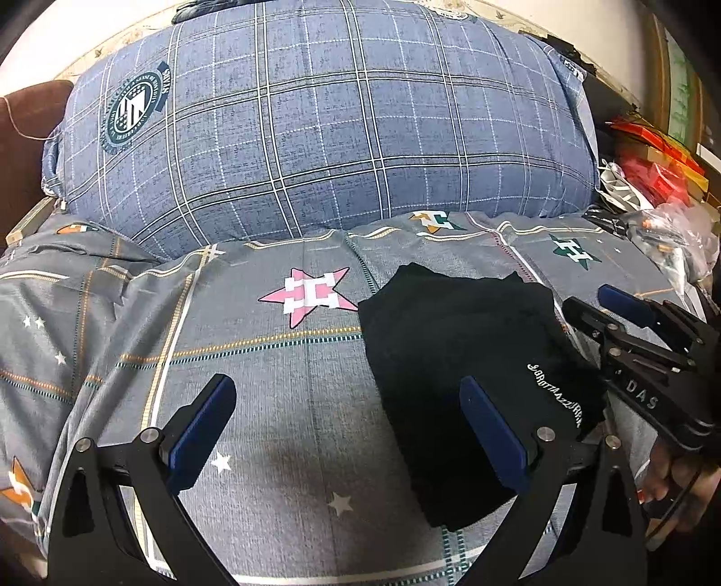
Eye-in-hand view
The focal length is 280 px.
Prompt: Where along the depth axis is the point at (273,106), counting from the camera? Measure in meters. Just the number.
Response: 0.334

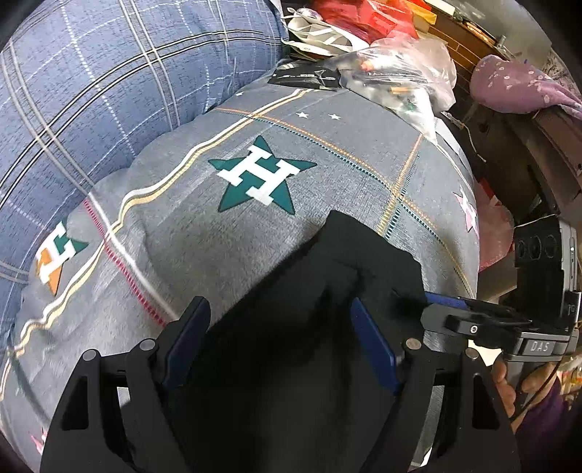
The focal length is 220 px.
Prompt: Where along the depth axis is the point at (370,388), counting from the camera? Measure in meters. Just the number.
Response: 0.117

